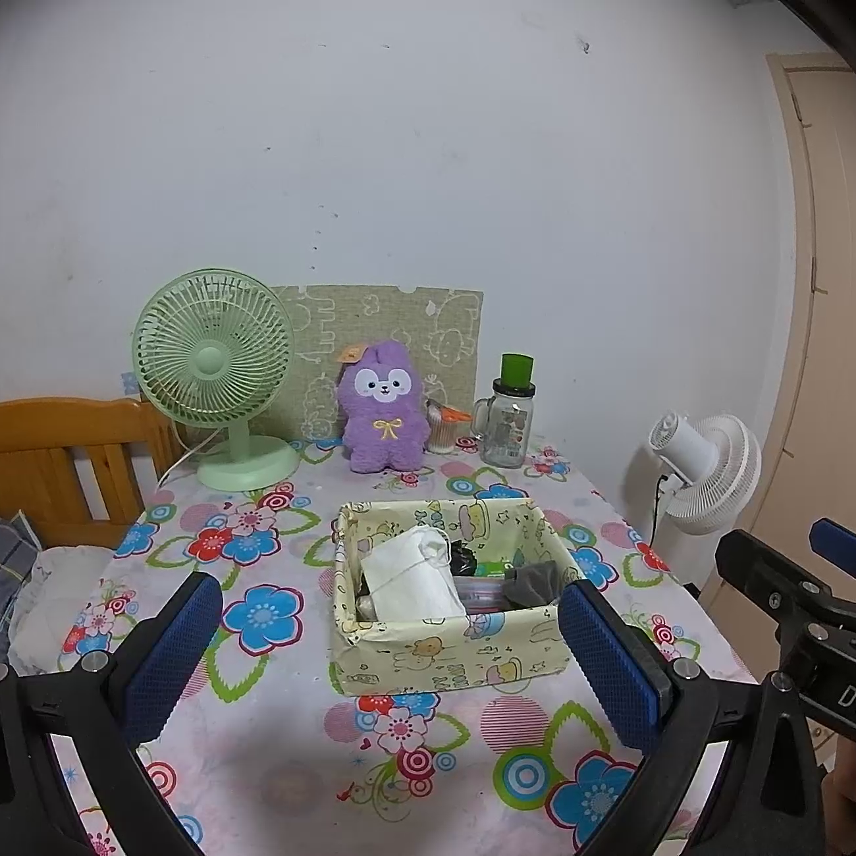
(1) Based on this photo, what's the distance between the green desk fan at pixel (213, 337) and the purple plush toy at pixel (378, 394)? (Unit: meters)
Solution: Best guess: 0.273 m.
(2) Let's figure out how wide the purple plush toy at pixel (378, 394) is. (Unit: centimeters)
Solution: Best guess: 12.4 cm.
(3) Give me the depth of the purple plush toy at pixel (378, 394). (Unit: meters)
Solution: Roughly 0.625 m.
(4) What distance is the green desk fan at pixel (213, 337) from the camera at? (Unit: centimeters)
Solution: Somewhere near 43.8 cm.
